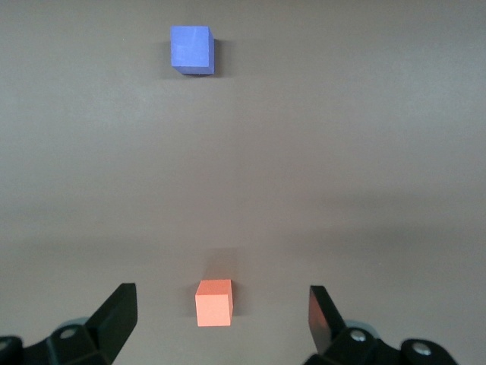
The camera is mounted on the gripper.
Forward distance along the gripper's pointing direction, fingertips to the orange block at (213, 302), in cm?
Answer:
34.6 cm
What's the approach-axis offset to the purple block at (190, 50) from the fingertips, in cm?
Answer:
31.9 cm
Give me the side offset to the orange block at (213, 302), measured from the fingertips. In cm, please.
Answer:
4.2 cm left
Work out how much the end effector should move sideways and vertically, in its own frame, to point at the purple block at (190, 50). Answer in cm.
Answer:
7.1 cm left and 23.0 cm up
